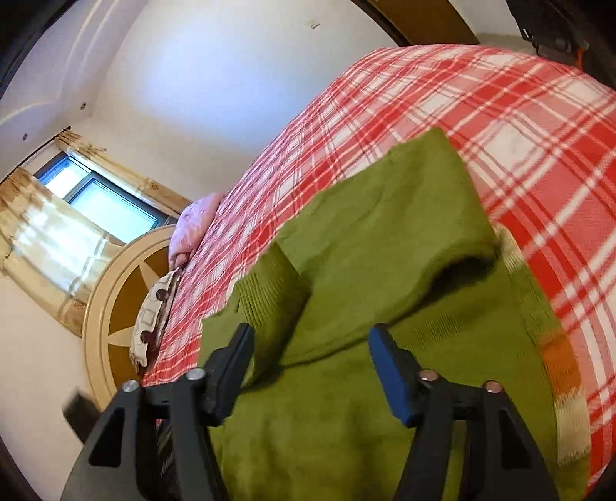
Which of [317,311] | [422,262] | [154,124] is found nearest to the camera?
[422,262]

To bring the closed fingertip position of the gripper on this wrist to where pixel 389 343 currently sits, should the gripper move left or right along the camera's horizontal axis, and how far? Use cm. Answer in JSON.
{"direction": "right", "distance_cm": 3.2}

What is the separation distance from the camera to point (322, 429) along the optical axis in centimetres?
15.5

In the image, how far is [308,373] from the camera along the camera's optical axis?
7.77 inches

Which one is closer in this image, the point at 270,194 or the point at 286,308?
the point at 286,308

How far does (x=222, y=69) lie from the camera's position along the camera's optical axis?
1445mm

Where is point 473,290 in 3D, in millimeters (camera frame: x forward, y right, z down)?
(121, 101, 16)

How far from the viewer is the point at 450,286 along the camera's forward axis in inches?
5.25

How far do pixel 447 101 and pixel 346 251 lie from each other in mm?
249

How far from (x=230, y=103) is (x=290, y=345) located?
2.25 metres

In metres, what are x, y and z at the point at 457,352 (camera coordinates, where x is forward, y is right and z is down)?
(0.114, 0.087, 0.052)

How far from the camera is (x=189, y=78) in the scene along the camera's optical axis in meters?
1.44

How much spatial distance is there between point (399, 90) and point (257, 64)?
190.2cm

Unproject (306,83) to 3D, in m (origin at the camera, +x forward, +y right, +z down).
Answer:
(1.619, -0.034, -1.587)

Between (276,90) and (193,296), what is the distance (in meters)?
1.88

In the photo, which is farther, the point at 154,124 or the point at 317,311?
the point at 154,124

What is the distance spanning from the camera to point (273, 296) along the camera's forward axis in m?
0.24

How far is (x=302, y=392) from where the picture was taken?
0.19m

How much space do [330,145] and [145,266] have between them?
1576 mm

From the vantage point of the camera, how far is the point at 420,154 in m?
0.20

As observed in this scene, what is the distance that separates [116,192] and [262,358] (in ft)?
7.41

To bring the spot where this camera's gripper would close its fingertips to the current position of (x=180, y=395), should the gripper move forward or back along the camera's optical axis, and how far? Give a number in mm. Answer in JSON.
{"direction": "back", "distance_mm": 68}

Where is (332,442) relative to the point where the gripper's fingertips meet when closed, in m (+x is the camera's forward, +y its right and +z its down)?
(0.012, 0.015, 0.096)

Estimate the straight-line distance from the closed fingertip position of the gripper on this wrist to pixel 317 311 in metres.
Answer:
0.10

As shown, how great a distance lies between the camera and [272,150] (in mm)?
1016

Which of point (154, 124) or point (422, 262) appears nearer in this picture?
point (422, 262)

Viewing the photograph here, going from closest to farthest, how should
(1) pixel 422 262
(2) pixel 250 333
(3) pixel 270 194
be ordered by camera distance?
(2) pixel 250 333 → (1) pixel 422 262 → (3) pixel 270 194
